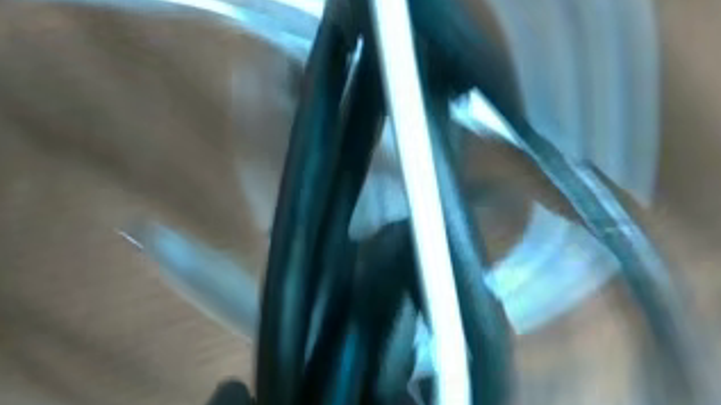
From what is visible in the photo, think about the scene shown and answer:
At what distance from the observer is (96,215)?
234 mm

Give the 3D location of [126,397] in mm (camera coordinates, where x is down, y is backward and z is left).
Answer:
(59, -224, 72)

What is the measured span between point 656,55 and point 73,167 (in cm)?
34.7

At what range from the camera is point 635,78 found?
424 millimetres

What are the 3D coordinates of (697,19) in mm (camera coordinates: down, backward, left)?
(-118, -482, -215)

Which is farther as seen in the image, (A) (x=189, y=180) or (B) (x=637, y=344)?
(B) (x=637, y=344)

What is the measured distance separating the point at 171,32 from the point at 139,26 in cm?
1.2

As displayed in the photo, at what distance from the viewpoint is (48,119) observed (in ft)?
0.768

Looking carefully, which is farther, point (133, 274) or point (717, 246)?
point (717, 246)

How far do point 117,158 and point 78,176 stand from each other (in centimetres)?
1.5

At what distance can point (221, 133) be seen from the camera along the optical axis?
268 millimetres

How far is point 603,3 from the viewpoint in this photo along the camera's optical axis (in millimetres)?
430

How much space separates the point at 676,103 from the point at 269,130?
272 millimetres

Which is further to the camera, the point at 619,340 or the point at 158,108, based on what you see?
the point at 619,340

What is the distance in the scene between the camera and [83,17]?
9.86 inches

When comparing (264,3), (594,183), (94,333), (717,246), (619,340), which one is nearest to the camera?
(94,333)

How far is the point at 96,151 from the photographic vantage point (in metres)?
0.240

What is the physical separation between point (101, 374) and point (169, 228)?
0.052m

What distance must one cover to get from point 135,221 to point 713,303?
306 mm

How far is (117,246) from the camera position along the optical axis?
0.772 ft

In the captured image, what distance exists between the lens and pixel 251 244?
0.262 meters

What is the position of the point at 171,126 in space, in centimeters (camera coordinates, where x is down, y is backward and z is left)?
(-2.7, -25.8, 6.7)

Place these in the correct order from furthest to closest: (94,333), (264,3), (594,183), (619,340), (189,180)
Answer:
(594,183)
(619,340)
(264,3)
(189,180)
(94,333)
